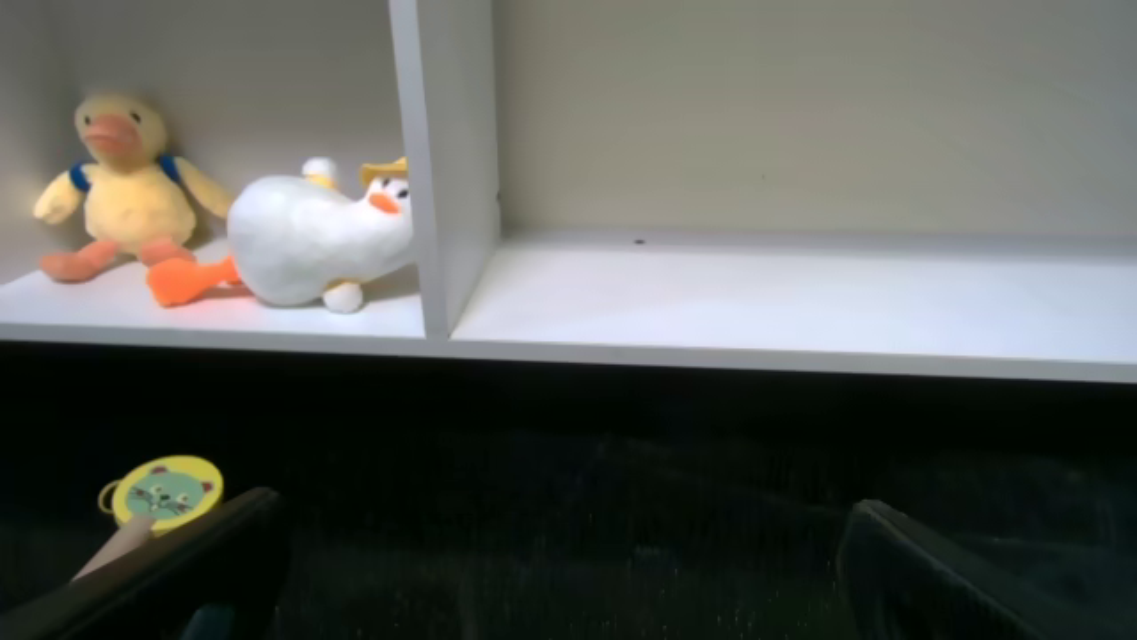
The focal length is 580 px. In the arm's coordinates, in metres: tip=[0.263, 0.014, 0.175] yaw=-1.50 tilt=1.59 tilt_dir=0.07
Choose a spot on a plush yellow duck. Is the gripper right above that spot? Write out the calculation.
Plush yellow duck: at (123, 187)
Where the gripper would land: below the picture
Gap right in the picture ≈ -0.303 m
Gap up in the picture ≈ 0.306 m
Picture right, in the arm's axes = (cos(yaw), sin(yaw)) = (cos(-1.50), sin(-1.50)) = (0.071, -0.997)
Picture up, in the arm's axes = (-sin(yaw), cos(yaw)) = (0.997, 0.071)
Move = gap right × picture right + gap up × picture up = -0.303 × (0.071, -0.997) + 0.306 × (0.997, 0.071) = (0.284, 0.324) m
New position = tip + move = (0.263, 0.014) + (0.284, 0.324) = (0.547, 0.338) m
Length of the move = √(0.284² + 0.324²) = 0.431 m
Lined up (within 0.02 m)? 0.431 ≥ 0.02, so no
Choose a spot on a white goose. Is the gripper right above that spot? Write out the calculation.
White goose: at (311, 240)
Where the gripper would land: below the picture
Gap right in the picture ≈ -0.145 m
Gap up in the picture ≈ 0.229 m
Picture right, in the arm's axes = (cos(yaw), sin(yaw)) = (cos(-1.50), sin(-1.50)) = (0.071, -0.997)
Picture up, in the arm's axes = (-sin(yaw), cos(yaw)) = (0.997, 0.071)
Move = gap right × picture right + gap up × picture up = -0.145 × (0.071, -0.997) + 0.229 × (0.997, 0.071) = (0.218, 0.161) m
New position = tip + move = (0.263, 0.014) + (0.218, 0.161) = (0.481, 0.175) m
Length of the move = √(0.218² + 0.161²) = 0.271 m
Lined up (within 0.02 m)? 0.271 ≥ 0.02, so no
